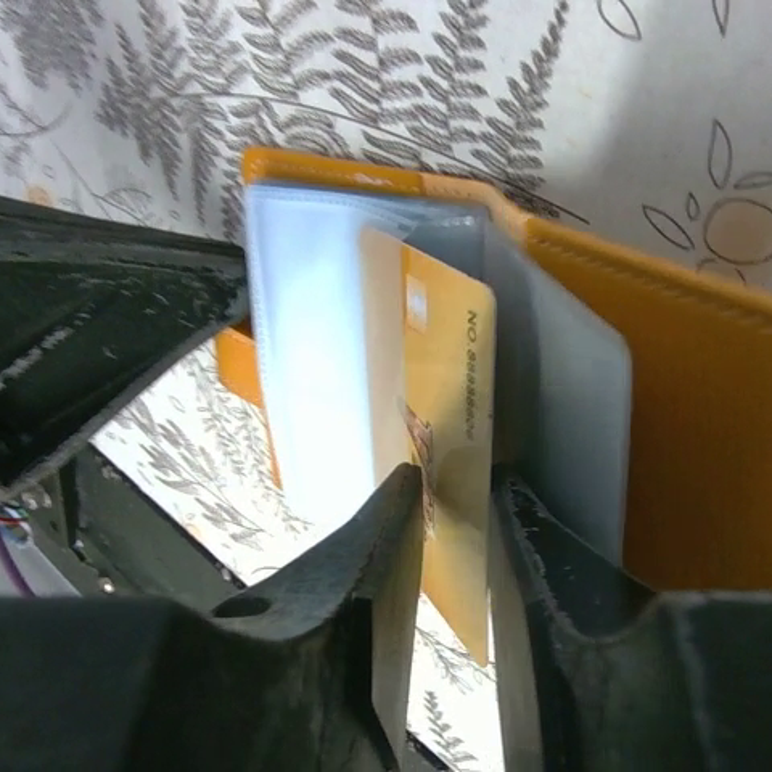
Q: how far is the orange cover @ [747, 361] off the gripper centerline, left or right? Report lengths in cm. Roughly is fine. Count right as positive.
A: 5
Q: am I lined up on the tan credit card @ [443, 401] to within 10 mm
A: no
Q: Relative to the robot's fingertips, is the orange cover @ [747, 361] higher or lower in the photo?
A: higher
